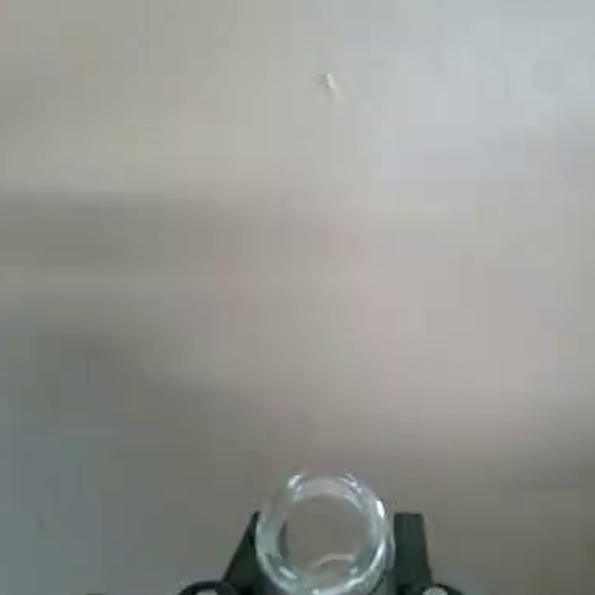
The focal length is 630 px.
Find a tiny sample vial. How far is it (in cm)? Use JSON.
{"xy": [325, 547], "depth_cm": 13.4}
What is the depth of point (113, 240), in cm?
32.0
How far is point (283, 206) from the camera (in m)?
0.334
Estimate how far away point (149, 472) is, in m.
0.286
